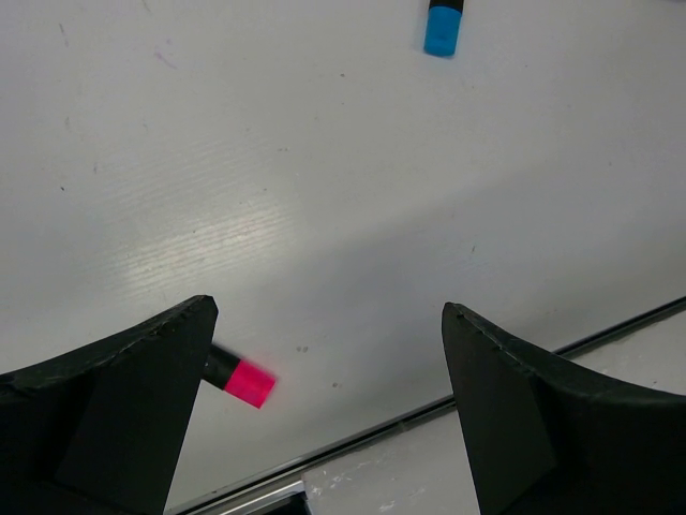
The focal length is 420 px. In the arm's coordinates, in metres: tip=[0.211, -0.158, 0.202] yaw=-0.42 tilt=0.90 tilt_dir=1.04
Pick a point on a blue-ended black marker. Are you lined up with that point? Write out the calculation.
Blue-ended black marker: pixel (451, 18)
Spot straight below the gripper: (304, 283)
Offset right in the image ≈ 0.112 m
Offset up in the image ≈ 0.212 m
Image right, in the arm's axes = (cos(yaw), sin(yaw)) = (cos(-0.42), sin(-0.42)) = (0.913, -0.408)
Image up, in the arm's axes = (-sin(yaw), cos(yaw)) = (0.408, 0.913)
Move = offset right · image right + offset up · image up = 0.112 · (0.913, -0.408) + 0.212 · (0.408, 0.913) = (0.189, 0.148) m
Target = tip + move = (0.211, -0.158) + (0.189, 0.148) = (0.400, -0.010) m
Length of the move = √(0.189² + 0.148²) = 0.240 m
Lined up (within 0.02 m)? 0.240 ≥ 0.02, so no
